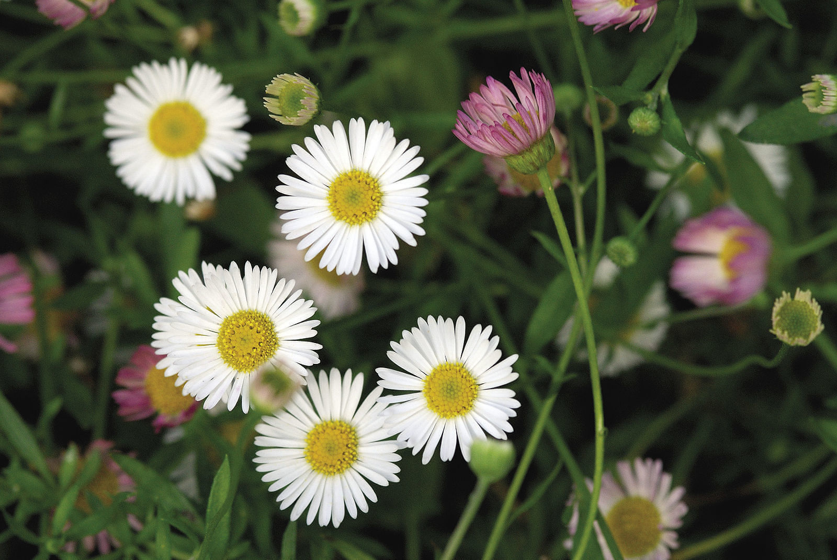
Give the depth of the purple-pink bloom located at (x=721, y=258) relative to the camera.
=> The purple-pink bloom located at (x=721, y=258) sits 15.4cm from the camera.
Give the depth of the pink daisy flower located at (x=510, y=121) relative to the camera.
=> The pink daisy flower located at (x=510, y=121) sits 11.2cm from the camera.
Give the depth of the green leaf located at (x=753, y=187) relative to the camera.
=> The green leaf located at (x=753, y=187) sits 14.6cm from the camera.
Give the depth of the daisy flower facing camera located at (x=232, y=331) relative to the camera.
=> The daisy flower facing camera located at (x=232, y=331) sits 12.0cm from the camera.
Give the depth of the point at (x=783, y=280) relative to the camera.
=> The point at (x=783, y=280) sits 15.0cm from the camera.
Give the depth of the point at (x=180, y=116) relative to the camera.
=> The point at (x=180, y=116) sits 14.6cm from the camera.
